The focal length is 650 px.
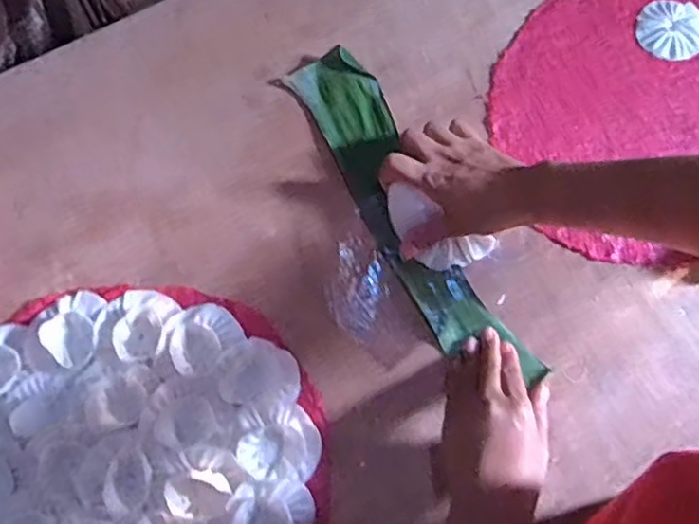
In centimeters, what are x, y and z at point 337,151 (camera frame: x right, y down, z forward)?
(-1.1, -10.6, 61.3)

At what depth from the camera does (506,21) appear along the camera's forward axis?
2.110 feet

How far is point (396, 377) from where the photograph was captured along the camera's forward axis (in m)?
0.56

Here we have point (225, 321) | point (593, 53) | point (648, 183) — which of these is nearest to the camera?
point (648, 183)

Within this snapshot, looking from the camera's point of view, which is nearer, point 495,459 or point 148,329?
point 495,459

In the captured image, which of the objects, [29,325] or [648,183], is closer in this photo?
[648,183]

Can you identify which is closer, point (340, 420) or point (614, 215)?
point (614, 215)

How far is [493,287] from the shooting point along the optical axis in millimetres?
566

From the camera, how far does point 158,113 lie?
0.63 meters

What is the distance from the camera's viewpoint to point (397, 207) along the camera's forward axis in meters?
0.57

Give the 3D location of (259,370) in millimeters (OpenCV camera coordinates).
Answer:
(-73, 89, 551)

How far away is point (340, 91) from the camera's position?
0.63 m

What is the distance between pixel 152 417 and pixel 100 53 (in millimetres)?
367

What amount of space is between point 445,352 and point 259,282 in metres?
0.17

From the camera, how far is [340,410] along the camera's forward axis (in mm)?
548

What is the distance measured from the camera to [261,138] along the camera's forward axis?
61.8cm

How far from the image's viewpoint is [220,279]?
1.910 ft

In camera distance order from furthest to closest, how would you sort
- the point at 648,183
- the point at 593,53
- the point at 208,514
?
the point at 593,53, the point at 208,514, the point at 648,183

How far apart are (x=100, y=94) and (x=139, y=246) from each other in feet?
0.54

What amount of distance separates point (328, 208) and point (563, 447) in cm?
28.9

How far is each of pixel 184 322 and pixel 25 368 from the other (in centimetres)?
12.9

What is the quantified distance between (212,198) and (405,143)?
18.5 cm

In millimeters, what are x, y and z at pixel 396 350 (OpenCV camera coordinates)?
(42, 76, 560)
